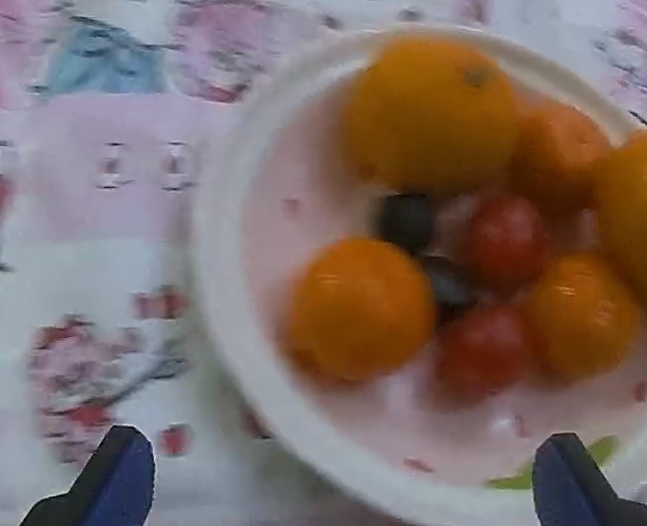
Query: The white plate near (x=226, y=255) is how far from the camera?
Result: 0.190 m from the camera.
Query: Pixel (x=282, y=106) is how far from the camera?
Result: 0.219 m from the camera.
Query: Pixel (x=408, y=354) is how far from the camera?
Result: 0.181 m from the camera.
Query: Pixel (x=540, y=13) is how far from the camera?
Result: 0.273 m from the camera.
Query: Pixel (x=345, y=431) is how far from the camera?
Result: 0.178 m from the camera.
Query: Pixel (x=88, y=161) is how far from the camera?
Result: 0.206 m from the camera.
